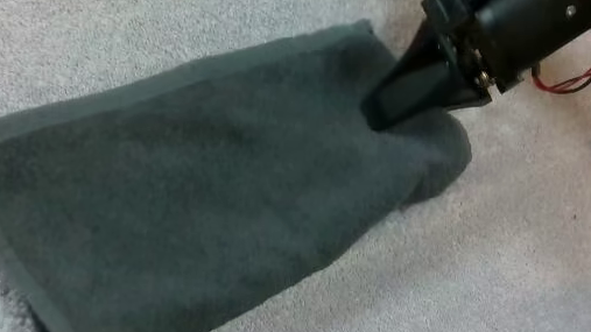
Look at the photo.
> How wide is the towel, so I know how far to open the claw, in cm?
14.0 centimetres
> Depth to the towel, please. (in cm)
38.7 centimetres
